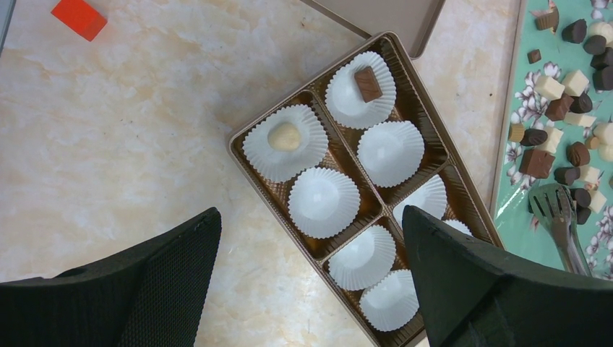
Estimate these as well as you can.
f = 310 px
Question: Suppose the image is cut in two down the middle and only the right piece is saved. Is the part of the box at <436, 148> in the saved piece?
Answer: yes

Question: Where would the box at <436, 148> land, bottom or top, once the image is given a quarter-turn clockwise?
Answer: bottom

